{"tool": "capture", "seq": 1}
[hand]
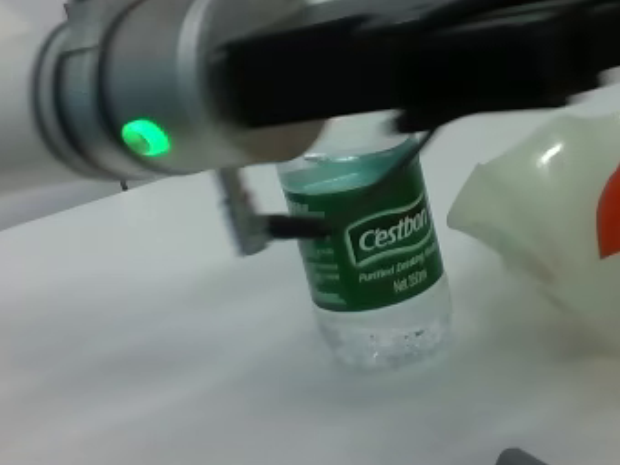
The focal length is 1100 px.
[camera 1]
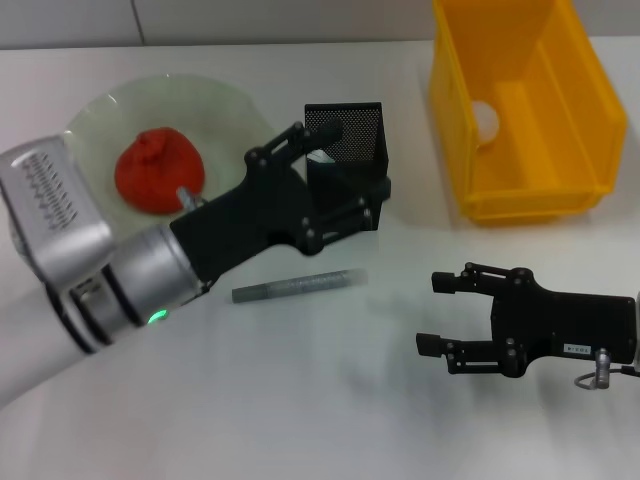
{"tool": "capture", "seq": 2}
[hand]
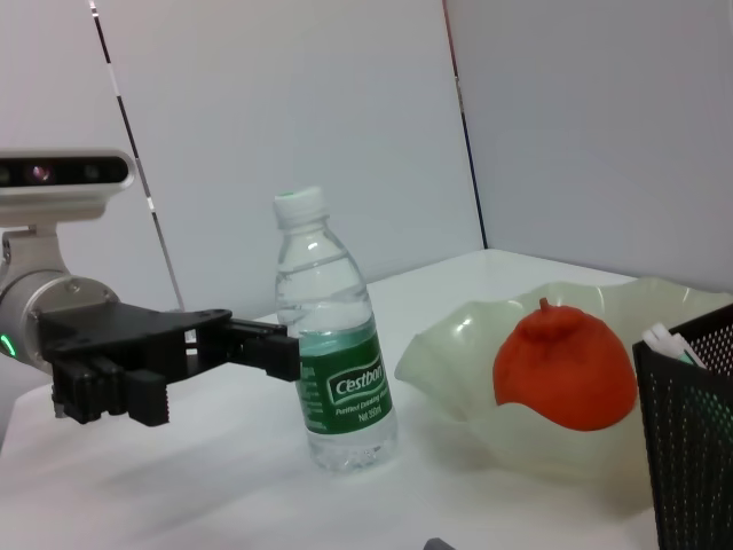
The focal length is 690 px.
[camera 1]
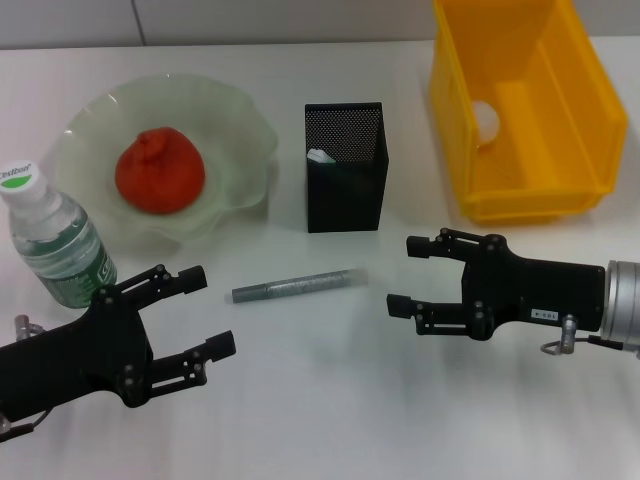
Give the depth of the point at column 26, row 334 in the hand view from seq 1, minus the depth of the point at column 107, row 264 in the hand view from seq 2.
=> -17 centimetres
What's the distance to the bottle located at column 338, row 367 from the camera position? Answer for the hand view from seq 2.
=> 42 centimetres
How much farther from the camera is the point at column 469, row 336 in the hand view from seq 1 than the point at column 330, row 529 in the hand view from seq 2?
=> 9 centimetres
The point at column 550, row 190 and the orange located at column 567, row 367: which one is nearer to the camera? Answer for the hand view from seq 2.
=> the orange located at column 567, row 367
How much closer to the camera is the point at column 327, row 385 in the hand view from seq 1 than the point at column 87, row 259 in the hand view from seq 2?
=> 31 centimetres
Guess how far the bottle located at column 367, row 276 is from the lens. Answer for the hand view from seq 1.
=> 45 centimetres
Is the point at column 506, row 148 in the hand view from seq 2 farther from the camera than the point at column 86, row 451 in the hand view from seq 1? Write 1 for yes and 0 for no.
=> 1
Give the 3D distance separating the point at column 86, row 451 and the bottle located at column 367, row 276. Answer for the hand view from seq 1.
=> 14 centimetres
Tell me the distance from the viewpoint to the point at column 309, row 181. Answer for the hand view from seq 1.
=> 45 centimetres
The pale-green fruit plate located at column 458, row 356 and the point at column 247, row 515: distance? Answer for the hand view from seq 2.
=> 18 centimetres
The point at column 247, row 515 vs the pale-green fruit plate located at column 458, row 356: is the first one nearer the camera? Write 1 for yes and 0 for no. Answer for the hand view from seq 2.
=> 1
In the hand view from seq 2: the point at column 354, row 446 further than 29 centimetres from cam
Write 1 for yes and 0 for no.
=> 1
